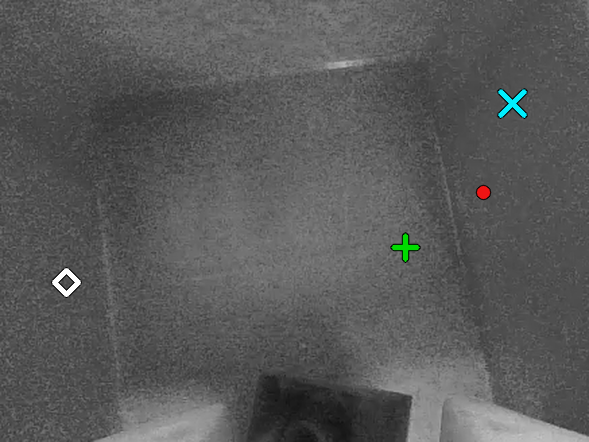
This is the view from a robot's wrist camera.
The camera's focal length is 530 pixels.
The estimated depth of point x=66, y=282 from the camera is 4.7 inches.
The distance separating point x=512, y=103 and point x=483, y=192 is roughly 1.0 inches.
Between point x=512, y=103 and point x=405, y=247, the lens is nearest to point x=512, y=103.
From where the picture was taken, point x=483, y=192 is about 5.0 inches away.
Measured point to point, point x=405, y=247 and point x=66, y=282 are 3.4 inches apart.
